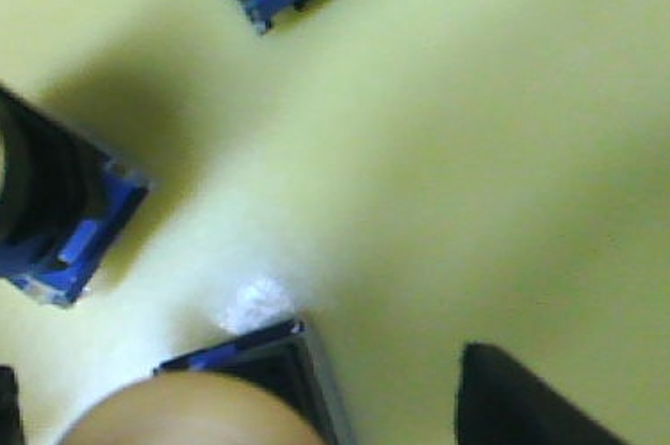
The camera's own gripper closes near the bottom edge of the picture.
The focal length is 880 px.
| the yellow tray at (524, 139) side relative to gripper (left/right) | right |
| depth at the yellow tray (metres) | 0.169 |
